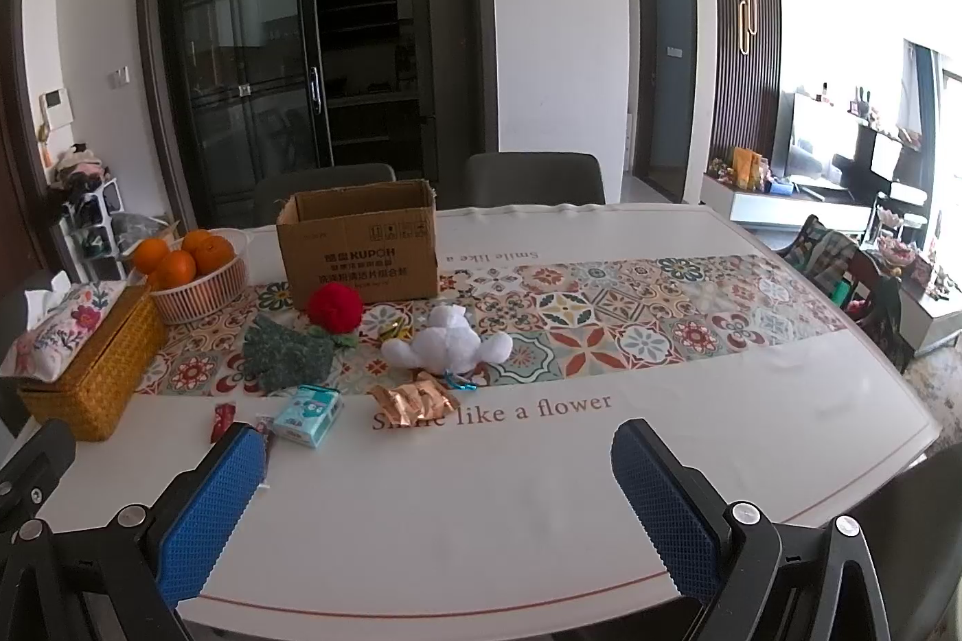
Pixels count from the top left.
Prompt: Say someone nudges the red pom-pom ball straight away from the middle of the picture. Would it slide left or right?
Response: Left

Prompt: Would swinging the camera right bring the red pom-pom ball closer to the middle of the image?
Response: No

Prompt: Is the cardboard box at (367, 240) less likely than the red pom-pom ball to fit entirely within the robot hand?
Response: Yes

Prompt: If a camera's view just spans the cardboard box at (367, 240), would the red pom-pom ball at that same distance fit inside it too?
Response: Yes

